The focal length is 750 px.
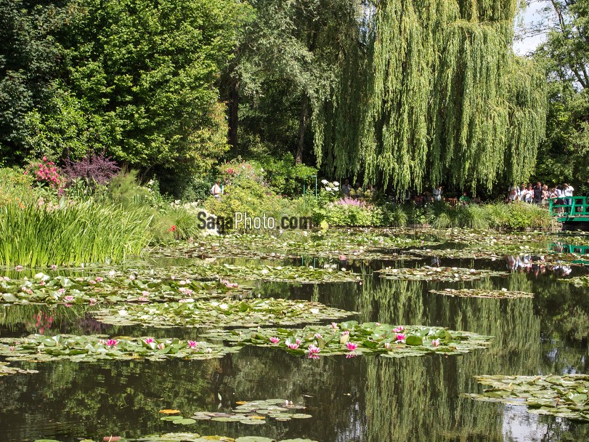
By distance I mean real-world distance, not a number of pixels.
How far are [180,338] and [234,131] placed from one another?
21475 mm

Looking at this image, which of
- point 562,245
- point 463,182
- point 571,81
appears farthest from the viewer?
point 571,81

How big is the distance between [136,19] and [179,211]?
5.84 meters

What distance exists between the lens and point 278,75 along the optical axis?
2385cm

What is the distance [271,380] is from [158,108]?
50.3 ft

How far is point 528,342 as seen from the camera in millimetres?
7026

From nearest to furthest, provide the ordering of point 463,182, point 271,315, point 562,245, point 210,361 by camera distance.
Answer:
point 210,361, point 271,315, point 562,245, point 463,182

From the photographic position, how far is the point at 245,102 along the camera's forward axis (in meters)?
30.0

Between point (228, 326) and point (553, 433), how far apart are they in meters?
3.42

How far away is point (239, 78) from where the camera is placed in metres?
26.0

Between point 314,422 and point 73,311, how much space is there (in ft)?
13.5

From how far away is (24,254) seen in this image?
10747 millimetres

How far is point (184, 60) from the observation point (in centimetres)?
2061

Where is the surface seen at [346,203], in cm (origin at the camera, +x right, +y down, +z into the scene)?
(158, -53, 2339)

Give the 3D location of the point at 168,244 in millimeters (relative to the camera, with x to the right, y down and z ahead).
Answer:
(-2598, 488, 15397)

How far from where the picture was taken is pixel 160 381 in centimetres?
508

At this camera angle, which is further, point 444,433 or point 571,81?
point 571,81

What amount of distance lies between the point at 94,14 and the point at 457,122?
10568 mm

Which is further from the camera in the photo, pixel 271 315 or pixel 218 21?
pixel 218 21

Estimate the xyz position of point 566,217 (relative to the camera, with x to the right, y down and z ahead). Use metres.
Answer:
(9.72, -0.14, 27.53)

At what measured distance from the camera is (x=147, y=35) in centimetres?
1983

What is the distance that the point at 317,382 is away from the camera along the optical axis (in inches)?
206

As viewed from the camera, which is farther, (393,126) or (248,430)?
(393,126)
